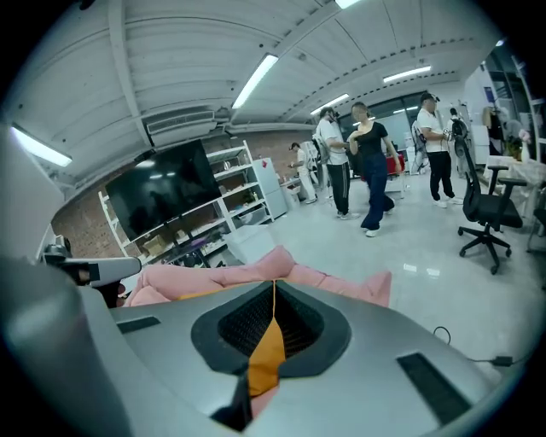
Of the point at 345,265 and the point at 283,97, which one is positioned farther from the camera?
the point at 283,97

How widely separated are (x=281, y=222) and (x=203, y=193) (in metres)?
1.83

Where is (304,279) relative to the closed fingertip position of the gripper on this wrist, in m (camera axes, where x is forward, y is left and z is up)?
(0.522, -0.166, -0.267)

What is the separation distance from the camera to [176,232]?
2264mm

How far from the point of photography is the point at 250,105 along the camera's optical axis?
2.45 m

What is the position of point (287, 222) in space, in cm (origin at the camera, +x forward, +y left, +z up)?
(270.3, -30.2, -8.7)

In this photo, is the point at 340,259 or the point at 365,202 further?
the point at 365,202

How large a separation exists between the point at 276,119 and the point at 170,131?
10.796 feet

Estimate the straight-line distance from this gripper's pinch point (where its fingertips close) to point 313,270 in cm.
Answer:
65.5

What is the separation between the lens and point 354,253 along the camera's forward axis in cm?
122.9

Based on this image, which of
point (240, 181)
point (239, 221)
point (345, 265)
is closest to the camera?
point (345, 265)

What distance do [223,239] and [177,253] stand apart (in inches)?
49.12

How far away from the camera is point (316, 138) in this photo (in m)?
1.63

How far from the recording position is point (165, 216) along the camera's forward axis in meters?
1.15

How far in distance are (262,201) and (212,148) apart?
1.80 metres

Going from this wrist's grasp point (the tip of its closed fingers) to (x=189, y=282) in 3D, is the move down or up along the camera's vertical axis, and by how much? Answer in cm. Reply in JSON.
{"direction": "down", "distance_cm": 19.4}

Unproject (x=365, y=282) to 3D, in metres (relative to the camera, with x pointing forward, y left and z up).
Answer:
(0.342, -0.298, -0.207)

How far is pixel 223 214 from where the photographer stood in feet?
7.84

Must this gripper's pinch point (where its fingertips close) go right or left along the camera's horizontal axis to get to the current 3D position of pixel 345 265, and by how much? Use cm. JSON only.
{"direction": "right", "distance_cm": 71.7}

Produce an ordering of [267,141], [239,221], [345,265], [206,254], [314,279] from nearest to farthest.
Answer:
1. [314,279]
2. [345,265]
3. [206,254]
4. [239,221]
5. [267,141]

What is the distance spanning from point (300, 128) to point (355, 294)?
5.03m

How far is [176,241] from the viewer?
133.3 centimetres

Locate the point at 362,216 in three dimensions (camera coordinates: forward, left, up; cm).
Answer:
(183.3, -141.5, 3.0)

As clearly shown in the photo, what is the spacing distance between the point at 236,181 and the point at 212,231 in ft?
4.44

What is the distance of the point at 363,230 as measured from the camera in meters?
1.51

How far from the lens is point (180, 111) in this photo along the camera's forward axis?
1.59 meters
